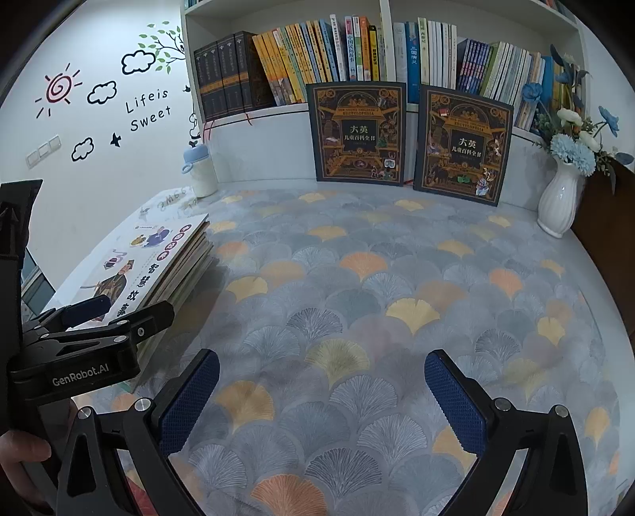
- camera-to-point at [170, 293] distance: 0.24 m
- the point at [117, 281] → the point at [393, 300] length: 0.33 m
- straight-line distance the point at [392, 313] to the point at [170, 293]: 0.25 m
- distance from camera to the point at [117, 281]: 0.22 m
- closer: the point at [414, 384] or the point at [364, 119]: the point at [414, 384]
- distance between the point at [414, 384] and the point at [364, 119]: 0.47 m
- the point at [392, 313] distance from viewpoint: 0.24 m
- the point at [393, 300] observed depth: 0.26 m
